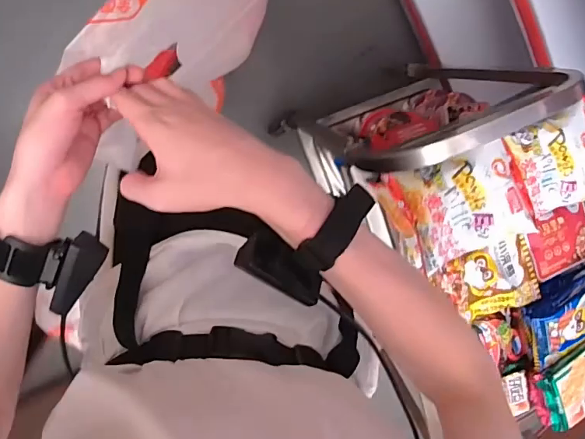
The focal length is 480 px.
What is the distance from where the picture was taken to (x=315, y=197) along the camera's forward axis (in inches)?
13.22

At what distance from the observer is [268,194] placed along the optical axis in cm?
32.6

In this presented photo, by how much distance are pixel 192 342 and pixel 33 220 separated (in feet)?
0.547

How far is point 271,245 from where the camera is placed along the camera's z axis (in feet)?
1.177

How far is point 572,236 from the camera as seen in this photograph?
0.677 m

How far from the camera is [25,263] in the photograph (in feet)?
1.075

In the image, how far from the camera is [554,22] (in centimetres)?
79.9

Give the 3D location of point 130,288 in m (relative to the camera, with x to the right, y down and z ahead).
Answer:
(-0.150, 0.065, 0.424)

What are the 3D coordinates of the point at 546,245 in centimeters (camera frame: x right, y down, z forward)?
(40.0, 4.2, 67.4)

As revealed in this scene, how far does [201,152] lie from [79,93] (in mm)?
109

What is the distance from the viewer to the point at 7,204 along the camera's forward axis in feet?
1.024

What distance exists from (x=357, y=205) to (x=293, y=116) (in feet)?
3.022

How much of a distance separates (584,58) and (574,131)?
420 millimetres

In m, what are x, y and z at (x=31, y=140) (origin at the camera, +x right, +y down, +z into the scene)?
(-0.190, -0.058, 0.310)

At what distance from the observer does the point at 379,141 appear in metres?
0.964

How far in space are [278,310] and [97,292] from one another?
189 millimetres

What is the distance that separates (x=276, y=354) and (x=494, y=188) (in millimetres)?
365

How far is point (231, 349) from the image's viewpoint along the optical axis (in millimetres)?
385
